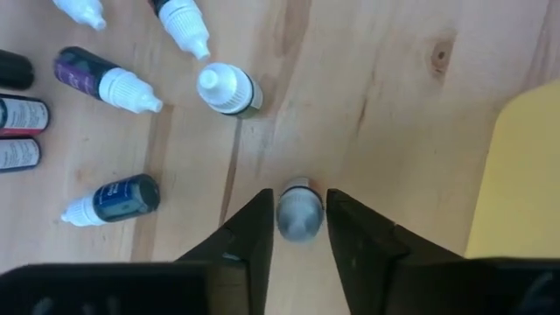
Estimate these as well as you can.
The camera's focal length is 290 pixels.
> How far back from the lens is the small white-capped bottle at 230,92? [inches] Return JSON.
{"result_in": 4}
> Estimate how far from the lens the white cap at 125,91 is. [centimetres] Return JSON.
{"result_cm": 13}
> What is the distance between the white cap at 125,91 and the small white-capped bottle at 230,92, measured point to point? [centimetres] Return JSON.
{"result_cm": 6}
